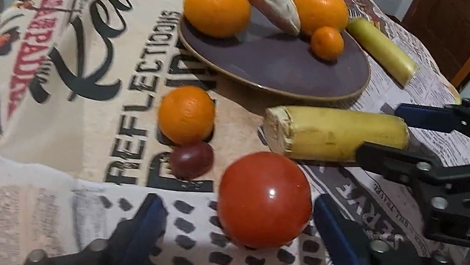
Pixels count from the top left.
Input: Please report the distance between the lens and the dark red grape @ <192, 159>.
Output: about 13.7 cm
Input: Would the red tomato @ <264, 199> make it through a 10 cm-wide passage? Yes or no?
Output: yes
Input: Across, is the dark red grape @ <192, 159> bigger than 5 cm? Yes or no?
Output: no
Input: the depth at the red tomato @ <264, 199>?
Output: about 10.1 cm
